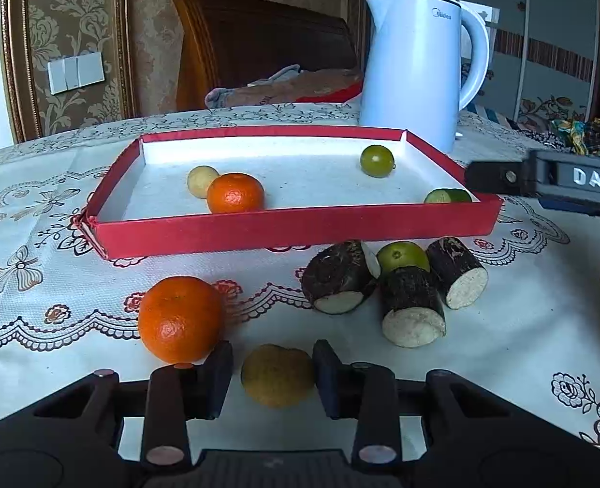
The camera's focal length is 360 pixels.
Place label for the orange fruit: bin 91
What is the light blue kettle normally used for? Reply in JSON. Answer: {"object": "light blue kettle", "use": "boiling and pouring water"}
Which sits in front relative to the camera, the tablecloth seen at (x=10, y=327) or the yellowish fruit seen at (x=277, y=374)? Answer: yellowish fruit
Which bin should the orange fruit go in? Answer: The orange fruit should go in bin 91.
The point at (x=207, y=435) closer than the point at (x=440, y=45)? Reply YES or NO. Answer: YES
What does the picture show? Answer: A black gripper is around a small yellowish-brown round item on a table with a patterned white cloth, with orange fruits, green round items, dark-skinned cut pieces, a shallow red-and-white box and a light blue kettle nearby.
